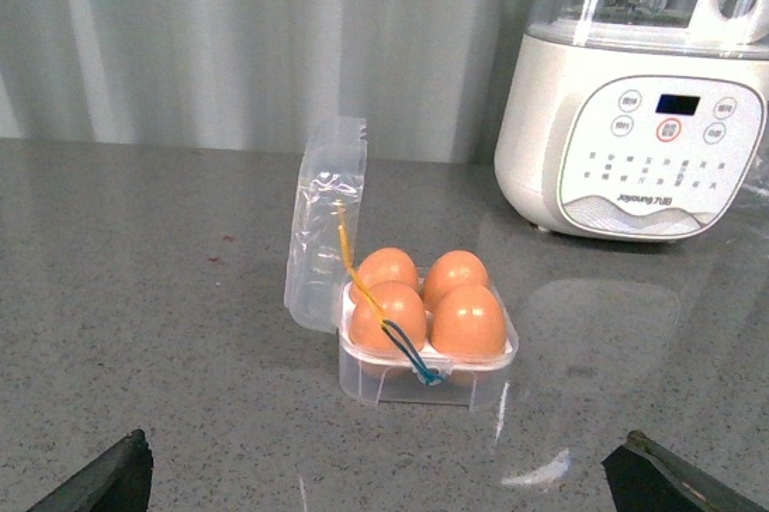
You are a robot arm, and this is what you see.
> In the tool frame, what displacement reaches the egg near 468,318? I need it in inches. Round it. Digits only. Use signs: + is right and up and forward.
3, -3, 7
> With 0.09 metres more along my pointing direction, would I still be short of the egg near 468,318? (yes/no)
yes
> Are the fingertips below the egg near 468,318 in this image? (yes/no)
yes
